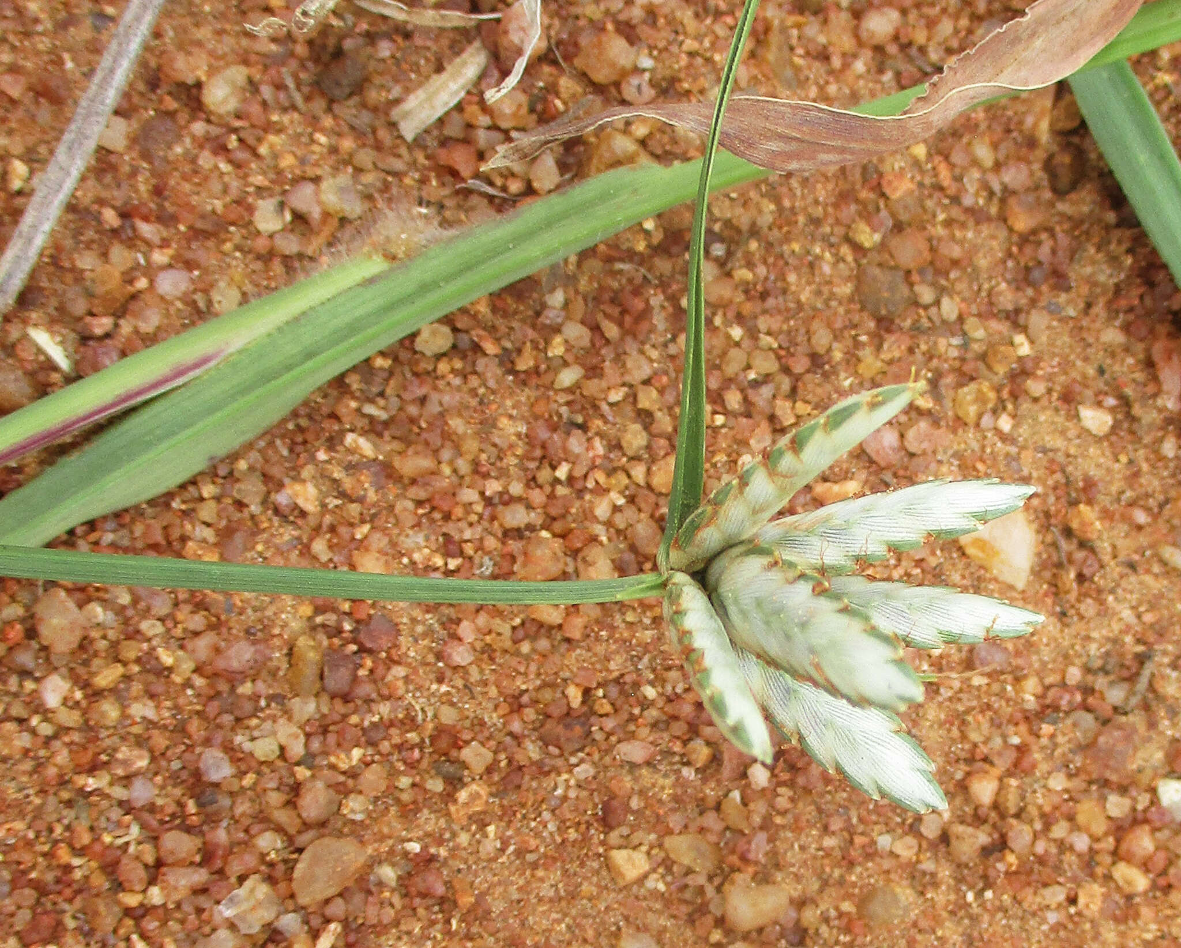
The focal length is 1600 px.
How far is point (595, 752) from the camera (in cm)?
11.2
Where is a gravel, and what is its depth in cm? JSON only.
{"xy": [326, 869], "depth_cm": 10.7}
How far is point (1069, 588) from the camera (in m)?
0.118
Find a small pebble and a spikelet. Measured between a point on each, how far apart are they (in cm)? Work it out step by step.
Small pebble: at (1004, 548), depth ≈ 11.8 cm
Spikelet: at (888, 523), depth ≈ 9.1 cm
Gap in the image plane ≈ 1.4 cm
Depth gap = 11.8 − 9.1 = 2.7 cm
Straight-line distance = √(gap in the image plane² + depth gap²) = √(1.4² + 2.7²) = 3.0 cm
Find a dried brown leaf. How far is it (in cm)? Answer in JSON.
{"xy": [439, 92], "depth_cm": 11.3}
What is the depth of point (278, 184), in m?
0.111
